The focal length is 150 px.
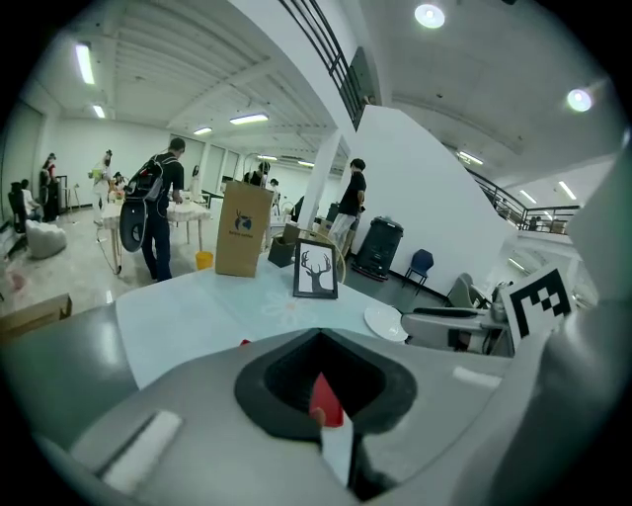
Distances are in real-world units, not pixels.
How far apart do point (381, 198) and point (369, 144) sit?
1.204 meters

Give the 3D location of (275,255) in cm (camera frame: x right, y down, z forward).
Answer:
(-16.6, 0.3, 57.3)

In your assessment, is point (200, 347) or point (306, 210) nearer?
point (200, 347)

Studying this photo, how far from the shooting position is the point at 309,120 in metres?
2.419

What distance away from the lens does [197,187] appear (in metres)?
3.826

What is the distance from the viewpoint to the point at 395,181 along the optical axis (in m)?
2.594

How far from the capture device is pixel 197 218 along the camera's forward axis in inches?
64.06

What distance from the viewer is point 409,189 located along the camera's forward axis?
8.293ft

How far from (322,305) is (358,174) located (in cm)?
202.5

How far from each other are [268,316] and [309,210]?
7.947 feet

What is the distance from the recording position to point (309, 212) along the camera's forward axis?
2576 millimetres

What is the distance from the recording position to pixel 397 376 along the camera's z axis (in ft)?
0.153

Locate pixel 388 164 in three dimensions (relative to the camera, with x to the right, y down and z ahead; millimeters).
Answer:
(1438, -1819, 2575)

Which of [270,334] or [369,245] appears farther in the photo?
[369,245]

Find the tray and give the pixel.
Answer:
[323,401]

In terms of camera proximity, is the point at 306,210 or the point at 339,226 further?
the point at 306,210

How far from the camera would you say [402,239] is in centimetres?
274.6

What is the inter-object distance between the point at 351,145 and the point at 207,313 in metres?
3.681
